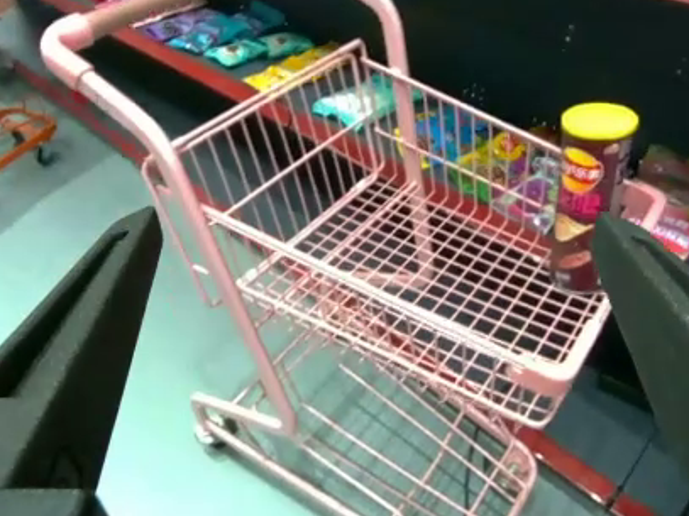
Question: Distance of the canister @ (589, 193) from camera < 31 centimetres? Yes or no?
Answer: no

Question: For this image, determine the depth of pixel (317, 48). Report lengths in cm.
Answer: 131.1

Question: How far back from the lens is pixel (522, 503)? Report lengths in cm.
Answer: 95.1

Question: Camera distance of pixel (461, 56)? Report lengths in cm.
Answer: 112.1

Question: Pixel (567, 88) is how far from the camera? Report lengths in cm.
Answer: 100.7

